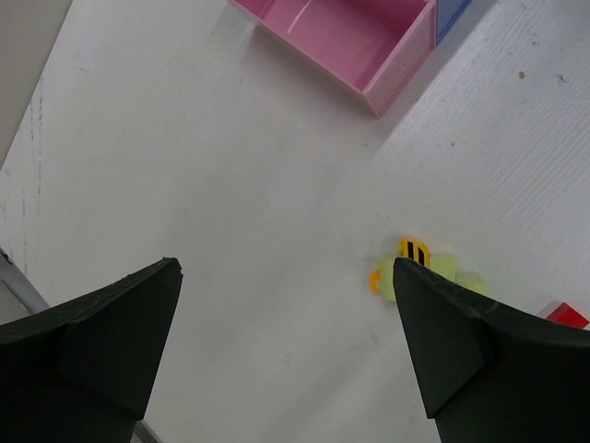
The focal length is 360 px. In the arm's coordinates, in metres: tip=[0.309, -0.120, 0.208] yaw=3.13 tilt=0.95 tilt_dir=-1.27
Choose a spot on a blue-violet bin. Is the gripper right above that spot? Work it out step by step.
Blue-violet bin: pixel (454, 14)
Going straight down, the gripper lands at: (374, 243)
Error right in the image ≈ 0.068 m
Error up in the image ≈ 0.182 m
Image right, in the arm's axes = (cos(yaw), sin(yaw)) = (cos(3.13), sin(3.13)) = (-1.000, 0.012)
Image up, in the arm's axes = (-sin(yaw), cos(yaw)) = (-0.012, -1.000)
Move = error right × image right + error up × image up = 0.068 × (-1.000, 0.012) + 0.182 × (-0.012, -1.000) = (-0.070, -0.181) m
Goal = tip + move = (0.309, -0.120) + (-0.070, -0.181) = (0.239, -0.301) m
Distance to move = √((-0.070)² + (-0.181)²) = 0.194 m
Lined up (within 0.02 m)? 0.194 ≥ 0.02, so no
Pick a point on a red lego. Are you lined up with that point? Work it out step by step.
Red lego: pixel (567, 317)
Going straight down, the gripper lands at: (374, 243)
Error right in the image ≈ 0.147 m
Error up in the image ≈ -0.054 m
Image right, in the arm's axes = (cos(yaw), sin(yaw)) = (cos(3.13), sin(3.13)) = (-1.000, 0.012)
Image up, in the arm's axes = (-sin(yaw), cos(yaw)) = (-0.012, -1.000)
Move = error right × image right + error up × image up = 0.147 × (-1.000, 0.012) + (-0.054) × (-0.012, -1.000) = (-0.146, 0.056) m
Goal = tip + move = (0.309, -0.120) + (-0.146, 0.056) = (0.163, -0.064) m
Distance to move = √((-0.146)² + 0.056²) = 0.156 m
Lined up (within 0.02 m)? 0.156 ≥ 0.02, so no
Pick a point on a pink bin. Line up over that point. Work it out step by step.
Pink bin: pixel (343, 39)
Going straight down, the gripper lands at: (374, 243)
Error right in the image ≈ -0.025 m
Error up in the image ≈ 0.186 m
Image right, in the arm's axes = (cos(yaw), sin(yaw)) = (cos(3.13), sin(3.13)) = (-1.000, 0.012)
Image up, in the arm's axes = (-sin(yaw), cos(yaw)) = (-0.012, -1.000)
Move = error right × image right + error up × image up = -0.025 × (-1.000, 0.012) + 0.186 × (-0.012, -1.000) = (0.023, -0.186) m
Goal = tip + move = (0.309, -0.120) + (0.023, -0.186) = (0.332, -0.306) m
Distance to move = √(0.023² + (-0.186)²) = 0.187 m
Lined up before moving (within 0.02 m)? 0.187 ≥ 0.02, so no
